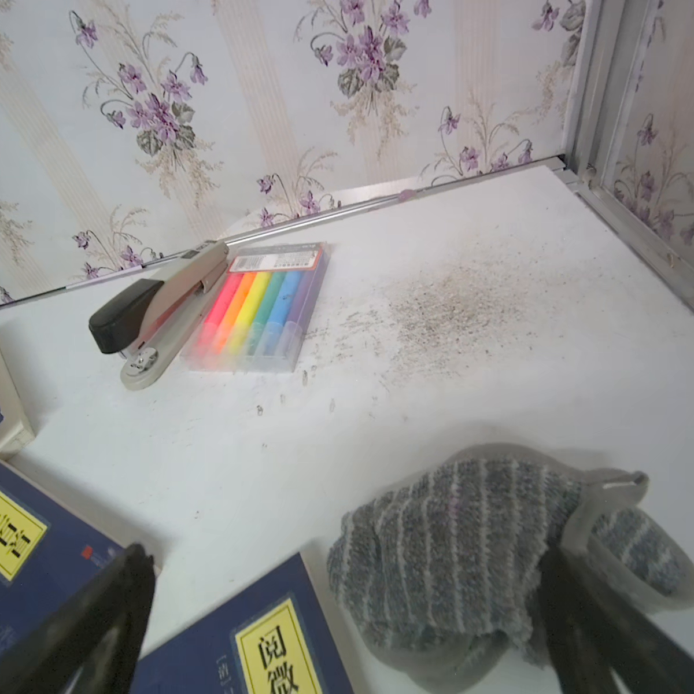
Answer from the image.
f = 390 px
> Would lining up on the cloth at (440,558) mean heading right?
Yes
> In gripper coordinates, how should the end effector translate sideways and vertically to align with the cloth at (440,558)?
Right: 4.5 cm / down: 5.8 cm
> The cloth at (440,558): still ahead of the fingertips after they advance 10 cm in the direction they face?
No
